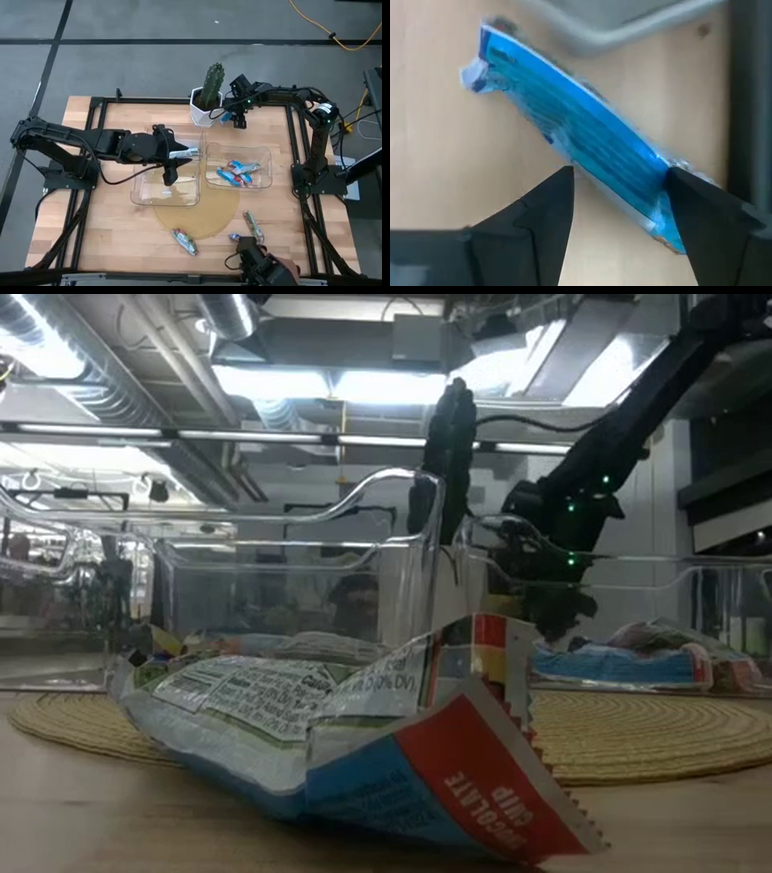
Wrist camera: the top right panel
1. If I wanted my jaws lined up with the bright blue bar wrapper at (573,119), how far would I slide sideways (mm)? A rough figure will do.
18 mm to the left
2. Measure how far the bright blue bar wrapper at (573,119) sits above or below the gripper's centerline in the wrist view. Use mm. A rough figure will do.
31 mm up
